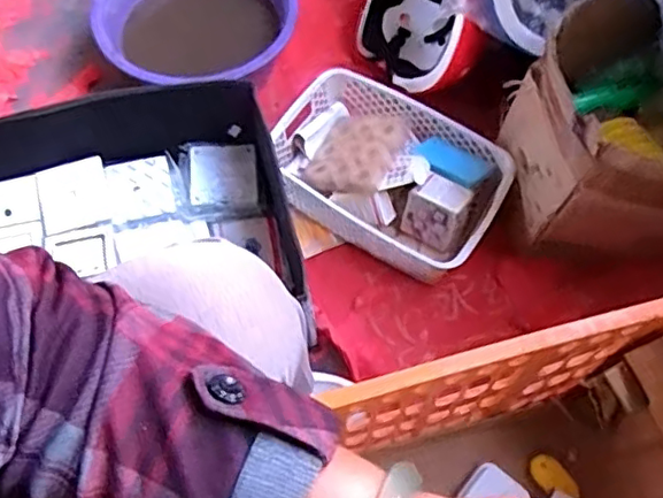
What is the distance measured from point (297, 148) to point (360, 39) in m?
0.240

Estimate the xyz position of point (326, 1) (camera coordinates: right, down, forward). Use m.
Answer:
(-0.012, -0.421, 1.154)

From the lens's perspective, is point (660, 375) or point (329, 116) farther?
point (329, 116)

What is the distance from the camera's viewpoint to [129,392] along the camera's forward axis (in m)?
0.283

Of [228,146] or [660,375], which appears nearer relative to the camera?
[660,375]

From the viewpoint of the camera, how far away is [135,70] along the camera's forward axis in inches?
37.28

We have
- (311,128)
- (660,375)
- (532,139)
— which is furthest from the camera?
(311,128)

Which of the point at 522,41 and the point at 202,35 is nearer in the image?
the point at 522,41

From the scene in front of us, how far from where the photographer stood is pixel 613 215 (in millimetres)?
757

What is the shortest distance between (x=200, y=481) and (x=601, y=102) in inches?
27.49

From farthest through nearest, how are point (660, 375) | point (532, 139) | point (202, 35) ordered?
1. point (202, 35)
2. point (532, 139)
3. point (660, 375)

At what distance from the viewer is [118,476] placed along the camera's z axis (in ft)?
0.907

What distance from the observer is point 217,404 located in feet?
0.930

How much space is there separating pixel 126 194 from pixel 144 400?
63.4 centimetres

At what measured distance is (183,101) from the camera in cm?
79.2

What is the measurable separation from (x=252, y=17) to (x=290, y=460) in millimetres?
920

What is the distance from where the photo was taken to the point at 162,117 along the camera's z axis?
31.87 inches

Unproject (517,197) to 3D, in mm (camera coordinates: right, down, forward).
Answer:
(223, -62, 833)

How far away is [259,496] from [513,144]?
0.695 meters

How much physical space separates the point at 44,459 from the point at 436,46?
2.950 feet

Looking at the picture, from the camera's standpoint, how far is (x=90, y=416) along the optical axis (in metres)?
0.280

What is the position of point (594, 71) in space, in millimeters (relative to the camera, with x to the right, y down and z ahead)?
(323, -219, 861)

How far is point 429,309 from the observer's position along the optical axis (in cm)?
87.7
